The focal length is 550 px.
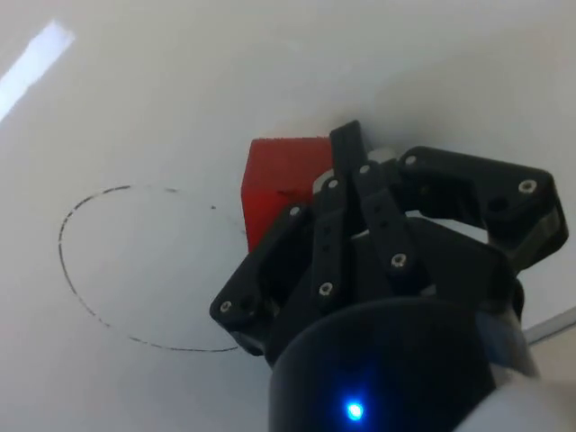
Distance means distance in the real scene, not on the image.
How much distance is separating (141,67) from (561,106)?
205 mm

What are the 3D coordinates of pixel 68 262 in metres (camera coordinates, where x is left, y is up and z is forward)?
(0.141, -0.023, 0.352)

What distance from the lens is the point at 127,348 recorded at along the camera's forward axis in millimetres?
403

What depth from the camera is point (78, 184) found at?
314mm

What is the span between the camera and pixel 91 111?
28.4cm

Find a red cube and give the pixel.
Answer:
[277, 187]

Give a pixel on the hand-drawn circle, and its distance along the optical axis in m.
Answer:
(135, 261), 0.348 m

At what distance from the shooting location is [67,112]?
11.25 inches

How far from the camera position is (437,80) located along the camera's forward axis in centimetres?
26.4

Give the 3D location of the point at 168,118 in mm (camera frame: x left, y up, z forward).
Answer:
(63, 56, 284)

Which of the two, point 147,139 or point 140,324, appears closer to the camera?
point 147,139

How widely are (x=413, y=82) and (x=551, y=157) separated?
8.6cm

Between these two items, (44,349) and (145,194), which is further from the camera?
(44,349)

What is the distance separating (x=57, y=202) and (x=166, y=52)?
120 mm

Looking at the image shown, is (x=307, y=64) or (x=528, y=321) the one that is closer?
(x=307, y=64)

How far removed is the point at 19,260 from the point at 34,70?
0.447ft

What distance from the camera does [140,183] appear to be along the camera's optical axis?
310 mm

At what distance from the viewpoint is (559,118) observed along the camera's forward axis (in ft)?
0.90

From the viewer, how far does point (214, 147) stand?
0.960 feet
